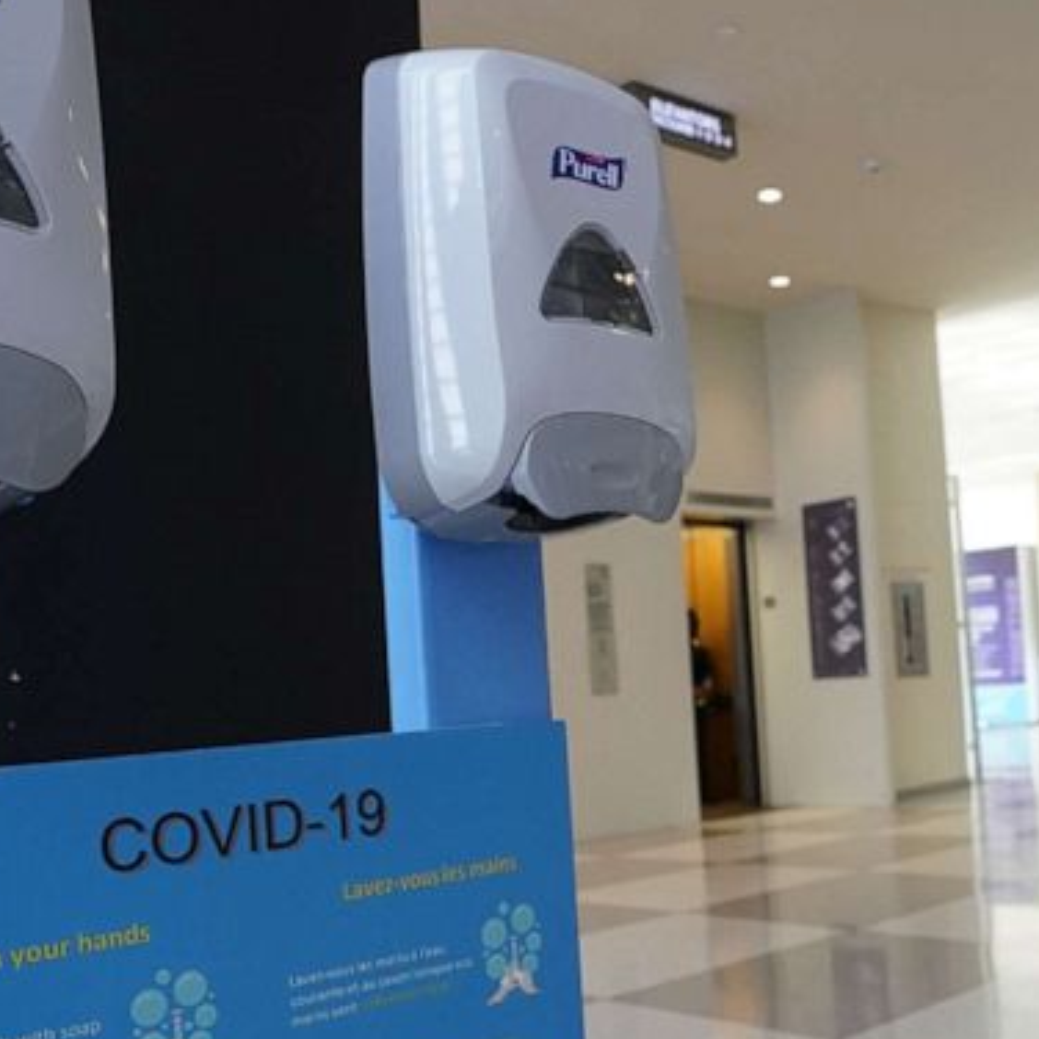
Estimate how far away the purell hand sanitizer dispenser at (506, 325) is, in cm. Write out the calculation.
Edge pixels: (509, 52), (543, 538)
Actual span ≈ 34.8 cm
Apparent span = sqrt((543 - 509)^2 + (538 - 52)^2) = 487 px
Focal length ≈ 1360 px
Depth = focal length * actual span / apparent span = 1360 * 34.8 / 487 = 97.2 cm
